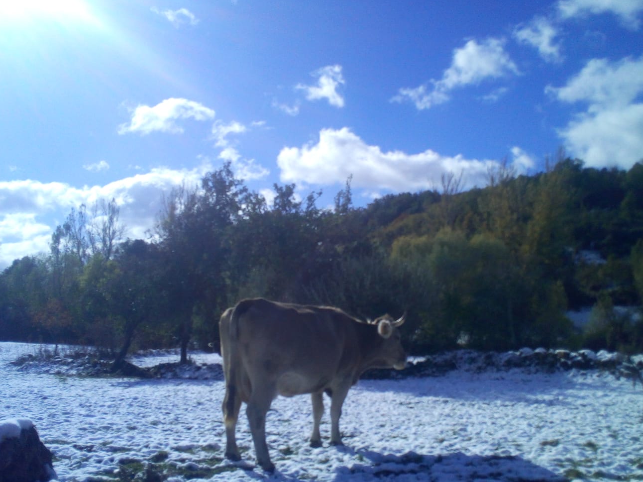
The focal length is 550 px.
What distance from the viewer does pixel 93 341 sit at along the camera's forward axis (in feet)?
81.3

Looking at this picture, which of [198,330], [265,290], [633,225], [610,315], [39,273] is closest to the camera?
[610,315]

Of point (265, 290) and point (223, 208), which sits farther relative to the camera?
point (223, 208)

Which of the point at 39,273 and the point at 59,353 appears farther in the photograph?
the point at 39,273

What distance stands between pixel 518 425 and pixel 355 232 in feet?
49.3

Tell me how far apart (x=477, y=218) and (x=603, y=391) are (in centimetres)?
2654

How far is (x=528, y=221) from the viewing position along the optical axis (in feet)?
121

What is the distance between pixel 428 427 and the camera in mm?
9423

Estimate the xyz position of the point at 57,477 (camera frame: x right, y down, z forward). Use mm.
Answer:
(-2632, 2367, 5542)

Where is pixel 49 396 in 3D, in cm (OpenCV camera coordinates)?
(-654, 375, 1341)

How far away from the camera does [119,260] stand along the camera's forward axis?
25.0 meters

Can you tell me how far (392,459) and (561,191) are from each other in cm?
3331

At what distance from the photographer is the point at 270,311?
7.28 m

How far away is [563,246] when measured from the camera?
3649 cm

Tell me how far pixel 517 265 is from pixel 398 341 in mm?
18307

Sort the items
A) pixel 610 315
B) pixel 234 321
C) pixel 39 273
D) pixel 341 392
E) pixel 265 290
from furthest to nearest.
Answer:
pixel 39 273, pixel 265 290, pixel 341 392, pixel 234 321, pixel 610 315

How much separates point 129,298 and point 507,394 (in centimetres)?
1520

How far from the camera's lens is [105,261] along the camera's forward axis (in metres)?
34.3

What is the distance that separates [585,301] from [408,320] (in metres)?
21.2

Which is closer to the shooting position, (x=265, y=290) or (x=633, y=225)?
(x=265, y=290)

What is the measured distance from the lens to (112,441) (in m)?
7.92

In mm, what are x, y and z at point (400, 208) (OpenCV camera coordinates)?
(8383, -3440, 57870)

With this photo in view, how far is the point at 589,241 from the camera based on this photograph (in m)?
40.0
